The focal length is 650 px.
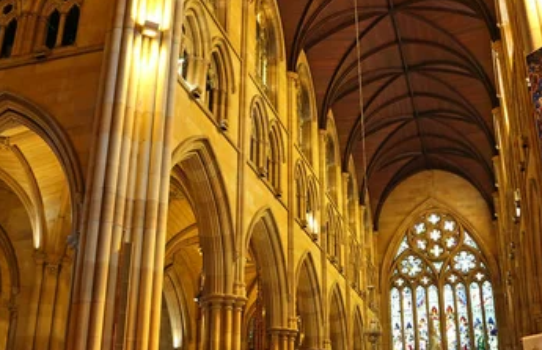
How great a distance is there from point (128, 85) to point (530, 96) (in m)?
6.46

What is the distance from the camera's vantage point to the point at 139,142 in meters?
10.9

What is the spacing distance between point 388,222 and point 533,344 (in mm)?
27909

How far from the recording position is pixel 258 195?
53.9 ft

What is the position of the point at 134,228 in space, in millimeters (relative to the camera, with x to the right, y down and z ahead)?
(-2196, 857, 10384)

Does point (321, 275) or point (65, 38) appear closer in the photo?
point (65, 38)

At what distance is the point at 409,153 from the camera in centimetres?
3197

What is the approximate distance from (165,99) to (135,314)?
3751 mm

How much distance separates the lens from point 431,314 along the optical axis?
1240 inches

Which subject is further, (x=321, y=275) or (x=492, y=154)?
(x=492, y=154)

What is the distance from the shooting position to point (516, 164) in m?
15.7

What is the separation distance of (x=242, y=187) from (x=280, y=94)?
18.4 feet

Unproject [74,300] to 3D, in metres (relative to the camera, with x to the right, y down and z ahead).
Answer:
(-2.96, 1.89, 9.75)

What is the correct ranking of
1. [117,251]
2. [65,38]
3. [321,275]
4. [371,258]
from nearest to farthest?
[117,251]
[65,38]
[321,275]
[371,258]

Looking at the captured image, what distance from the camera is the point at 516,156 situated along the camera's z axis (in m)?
15.4

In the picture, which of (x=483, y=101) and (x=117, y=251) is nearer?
(x=117, y=251)

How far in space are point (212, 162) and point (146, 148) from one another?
3.25 m

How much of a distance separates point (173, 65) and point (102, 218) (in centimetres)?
319

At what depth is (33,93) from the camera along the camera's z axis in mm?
12227

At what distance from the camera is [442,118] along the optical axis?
2891 cm

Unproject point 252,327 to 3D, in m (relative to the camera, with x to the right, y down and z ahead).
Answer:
(-0.69, 5.54, 23.57)

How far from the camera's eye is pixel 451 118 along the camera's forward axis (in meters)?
28.7

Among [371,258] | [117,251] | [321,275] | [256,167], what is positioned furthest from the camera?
[371,258]
